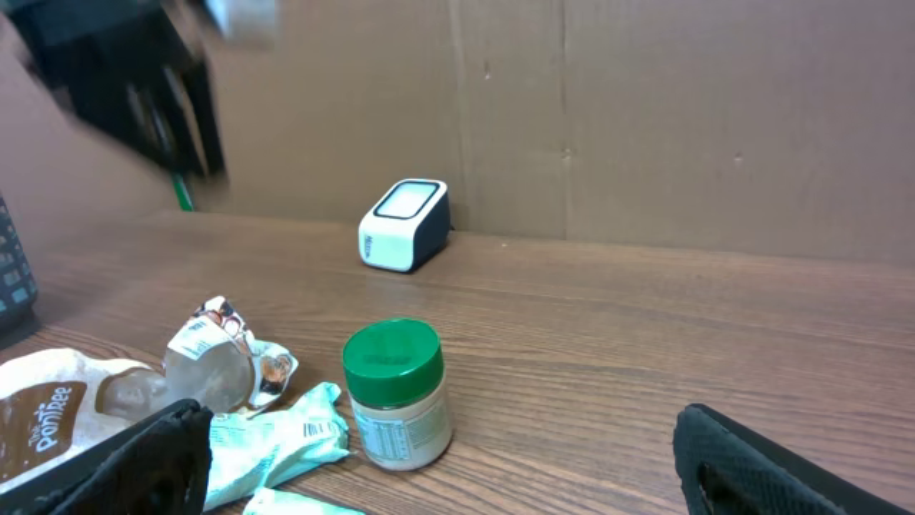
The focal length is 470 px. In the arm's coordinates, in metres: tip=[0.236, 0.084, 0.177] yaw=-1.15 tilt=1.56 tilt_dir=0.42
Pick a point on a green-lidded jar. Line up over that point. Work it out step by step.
Green-lidded jar: at (392, 352)
Going straight down, the gripper lands: below the image
Gap right in the image ≈ -0.051 m
Gap up in the image ≈ 0.176 m
Image right, in the arm's axes = (cos(yaw), sin(yaw)) = (cos(-1.15), sin(-1.15)) = (0.408, -0.913)
Image up, in the arm's axes = (-sin(yaw), cos(yaw)) = (0.913, 0.408)
Move = gap right * image right + gap up * image up = -0.051 * (0.408, -0.913) + 0.176 * (0.913, 0.408) = (0.140, 0.118) m
Target = tip + move = (0.236, 0.084) + (0.140, 0.118) = (0.376, 0.202) m
Length of the move = sqrt(0.140^2 + 0.118^2) = 0.183 m
Lined up to begin with (within 0.02 m)? 0.183 >= 0.02, so no
